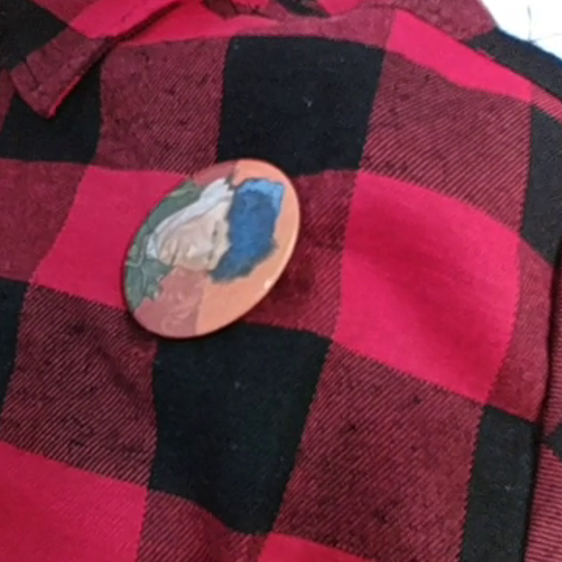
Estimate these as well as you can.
To bring the round badge to the shirt located at (463, 439), should the robot move it toward the left or the right side of the image? Return JSON. Answer: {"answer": "right"}
Which vertical direction in the image is the round badge from the shirt located at (463, 439)? Answer up or down. Return JSON. Answer: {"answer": "up"}
Does the round badge come in narrower than 60 mm? Return JSON. Answer: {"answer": true}
